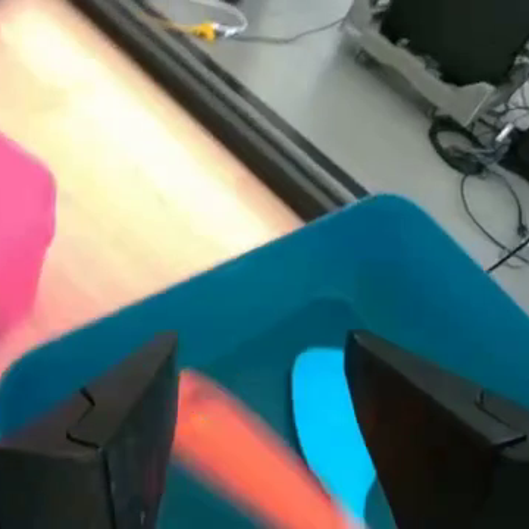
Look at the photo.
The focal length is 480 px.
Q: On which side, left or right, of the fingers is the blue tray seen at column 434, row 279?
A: Right, no doubt.
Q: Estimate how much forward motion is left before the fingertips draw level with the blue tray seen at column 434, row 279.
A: 11.2 centimeters in the pointing direction.
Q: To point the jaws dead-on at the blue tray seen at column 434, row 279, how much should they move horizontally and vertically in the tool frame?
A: It's 9.2 centimeters to the right and 2.8 centimeters down.
